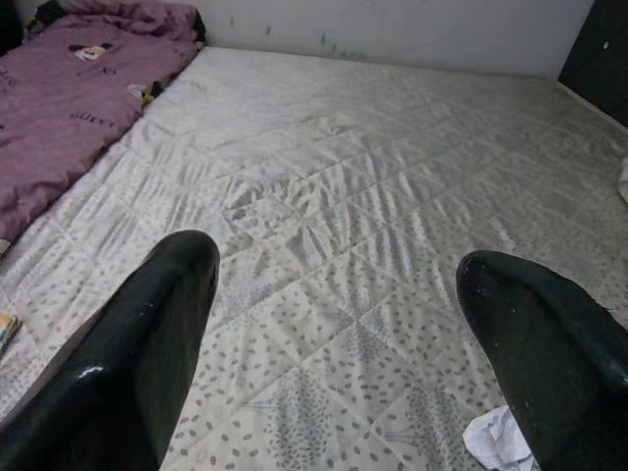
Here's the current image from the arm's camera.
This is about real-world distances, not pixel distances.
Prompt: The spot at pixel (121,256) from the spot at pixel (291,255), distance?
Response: ~230 millimeters

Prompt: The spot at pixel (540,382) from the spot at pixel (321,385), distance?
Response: ~372 millimeters

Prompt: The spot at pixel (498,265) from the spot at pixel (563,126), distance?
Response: ~1185 millimeters

